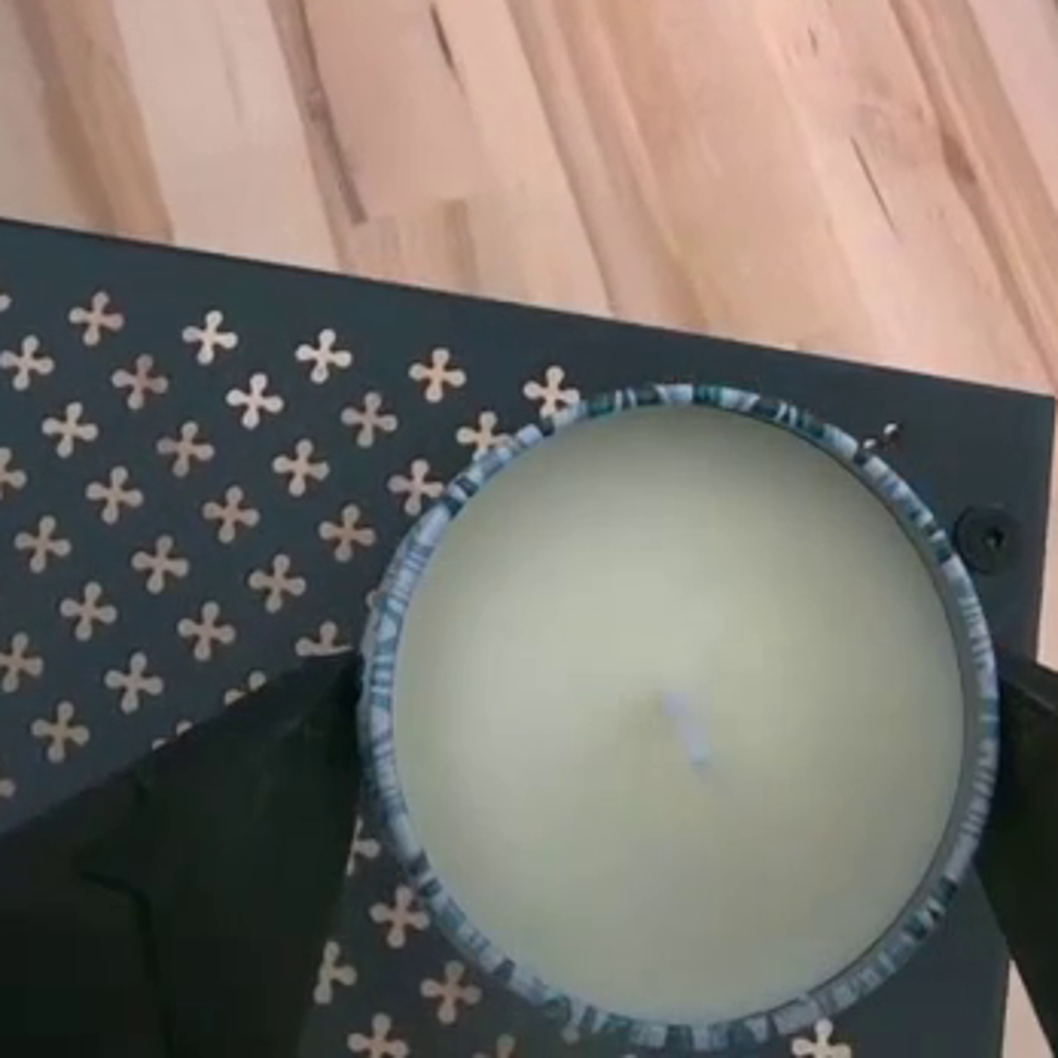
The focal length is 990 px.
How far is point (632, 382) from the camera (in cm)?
13.9
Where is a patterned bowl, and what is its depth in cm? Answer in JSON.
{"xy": [428, 525], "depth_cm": 9.8}
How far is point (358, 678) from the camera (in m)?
0.096
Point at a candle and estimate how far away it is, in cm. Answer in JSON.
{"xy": [678, 724], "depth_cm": 10.0}
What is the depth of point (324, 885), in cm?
8.8
